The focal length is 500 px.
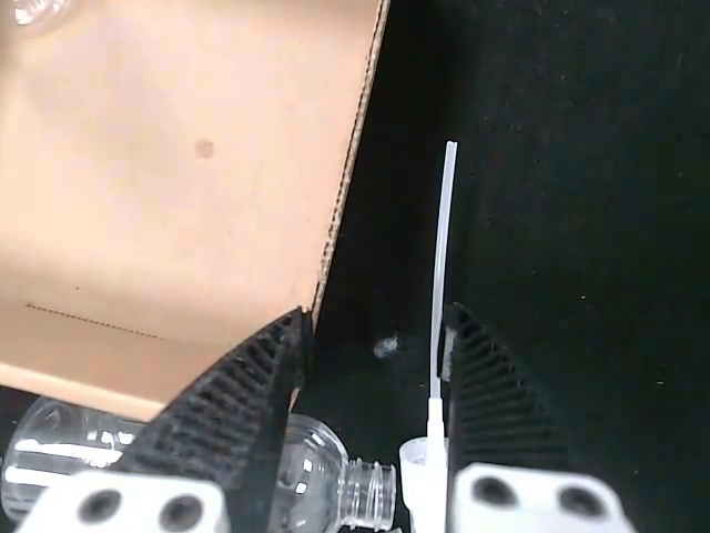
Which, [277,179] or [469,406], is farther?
[277,179]

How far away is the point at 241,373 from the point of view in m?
0.11

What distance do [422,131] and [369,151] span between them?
0.02 meters

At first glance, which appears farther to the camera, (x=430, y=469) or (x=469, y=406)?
(x=430, y=469)

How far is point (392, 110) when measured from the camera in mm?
176

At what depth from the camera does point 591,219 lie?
173 millimetres

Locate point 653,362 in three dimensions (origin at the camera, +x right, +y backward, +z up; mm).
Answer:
(104, -172, -35)

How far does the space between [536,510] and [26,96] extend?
20.4 cm

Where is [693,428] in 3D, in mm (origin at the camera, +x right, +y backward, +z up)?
(118, -171, -57)

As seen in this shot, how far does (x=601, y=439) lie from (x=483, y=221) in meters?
0.09

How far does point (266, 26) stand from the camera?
178mm

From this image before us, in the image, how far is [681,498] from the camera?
0.17 metres

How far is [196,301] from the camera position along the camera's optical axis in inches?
7.01

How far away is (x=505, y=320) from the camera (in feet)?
0.57

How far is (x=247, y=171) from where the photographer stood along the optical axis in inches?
7.00

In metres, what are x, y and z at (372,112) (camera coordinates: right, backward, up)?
(0.008, -0.176, 0.052)

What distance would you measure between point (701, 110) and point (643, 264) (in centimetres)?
5.6

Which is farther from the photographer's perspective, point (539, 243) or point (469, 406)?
point (539, 243)

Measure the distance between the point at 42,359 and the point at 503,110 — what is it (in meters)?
0.16

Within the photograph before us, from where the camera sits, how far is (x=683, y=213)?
0.562 feet

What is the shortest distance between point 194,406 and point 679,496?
0.17 m
